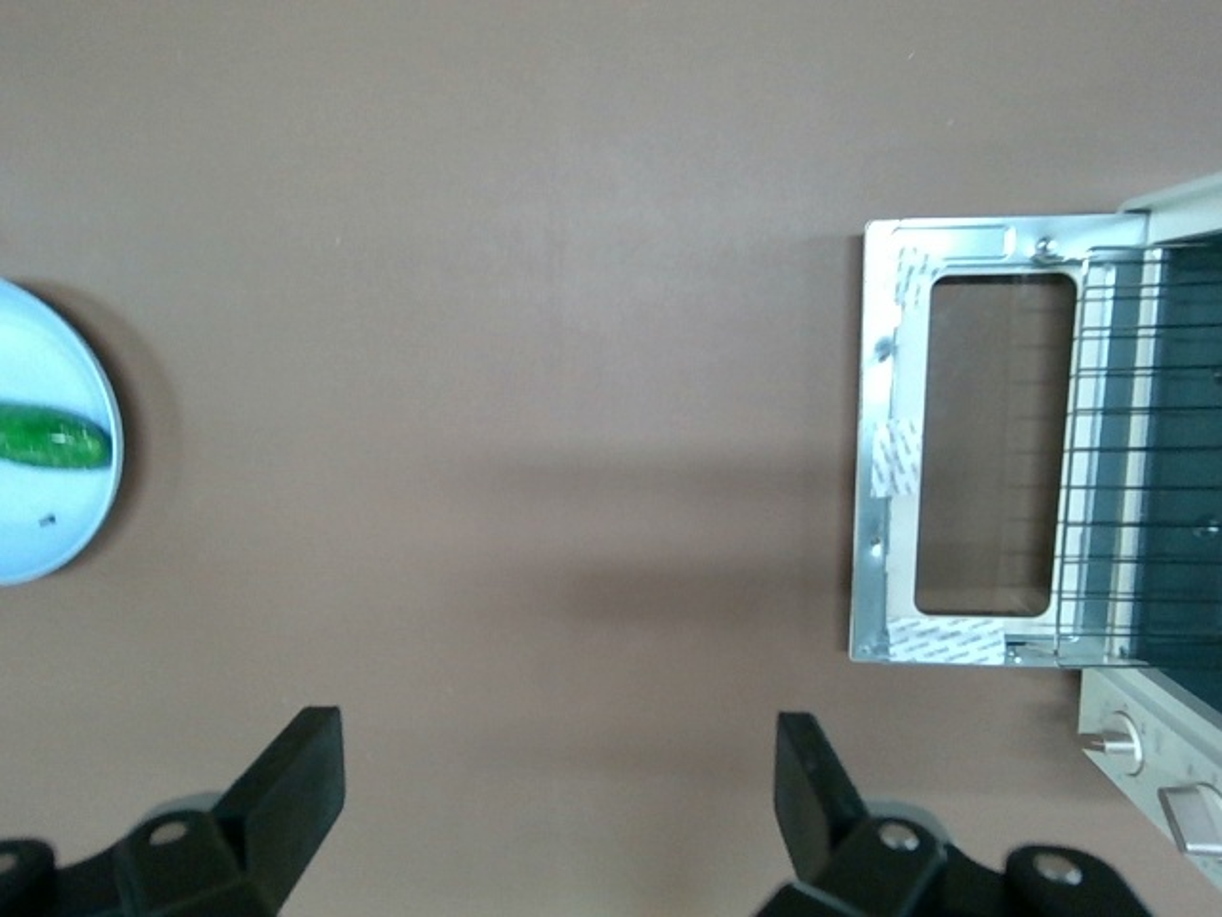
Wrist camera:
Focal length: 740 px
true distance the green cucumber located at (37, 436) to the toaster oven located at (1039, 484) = 71.0 centimetres
